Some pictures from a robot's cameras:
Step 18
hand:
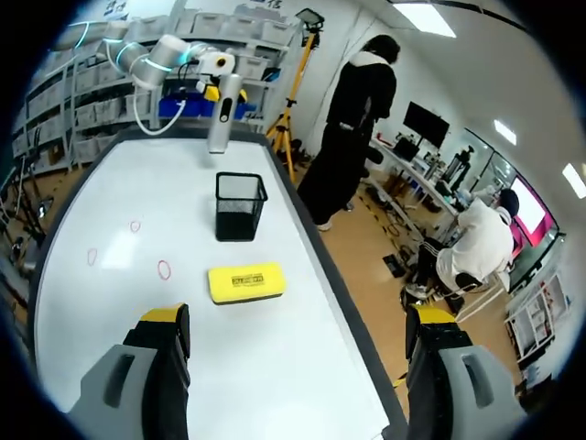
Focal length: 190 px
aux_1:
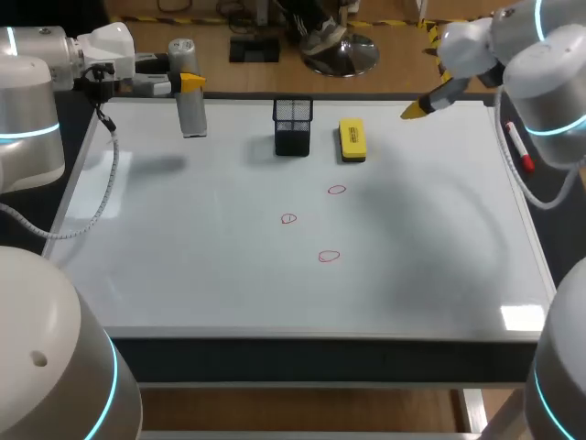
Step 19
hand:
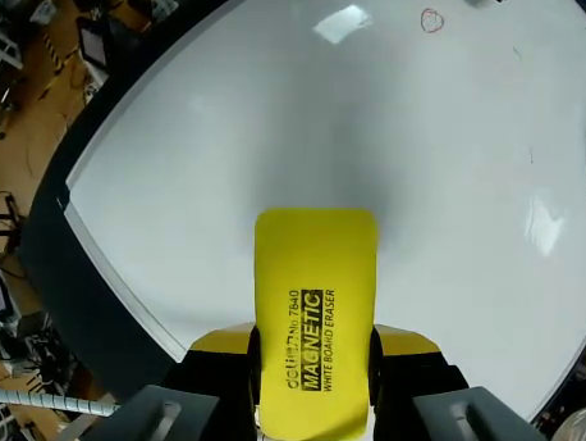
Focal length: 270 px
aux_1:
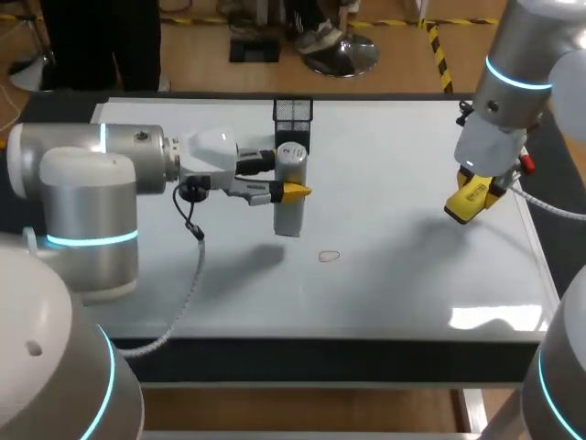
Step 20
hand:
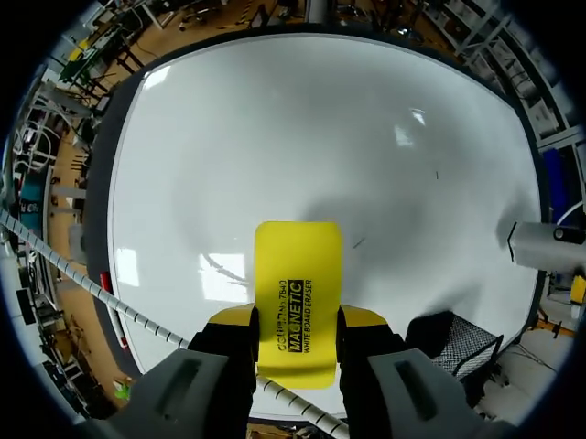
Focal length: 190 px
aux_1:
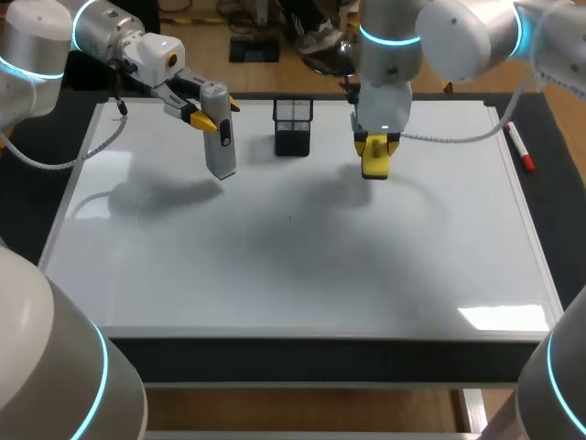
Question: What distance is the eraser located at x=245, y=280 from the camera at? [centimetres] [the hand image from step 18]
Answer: 25.9

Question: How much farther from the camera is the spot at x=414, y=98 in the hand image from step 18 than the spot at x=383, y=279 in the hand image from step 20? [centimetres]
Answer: 238.5

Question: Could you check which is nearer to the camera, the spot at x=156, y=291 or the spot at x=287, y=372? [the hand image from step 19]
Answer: spot at x=287, y=372

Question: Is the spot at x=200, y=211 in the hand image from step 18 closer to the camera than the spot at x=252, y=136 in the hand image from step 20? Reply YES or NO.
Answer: NO

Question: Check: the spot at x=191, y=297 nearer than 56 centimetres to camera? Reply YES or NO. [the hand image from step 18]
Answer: YES

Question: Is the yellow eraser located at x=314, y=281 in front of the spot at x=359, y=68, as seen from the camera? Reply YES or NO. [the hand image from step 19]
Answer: YES

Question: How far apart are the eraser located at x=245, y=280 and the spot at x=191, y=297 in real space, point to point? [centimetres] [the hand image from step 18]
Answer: 8.6

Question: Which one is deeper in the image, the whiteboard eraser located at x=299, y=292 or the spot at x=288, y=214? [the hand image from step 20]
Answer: spot at x=288, y=214

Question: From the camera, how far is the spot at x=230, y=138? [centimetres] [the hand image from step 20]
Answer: 18.5

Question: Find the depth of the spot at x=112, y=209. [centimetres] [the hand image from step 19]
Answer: 19.6

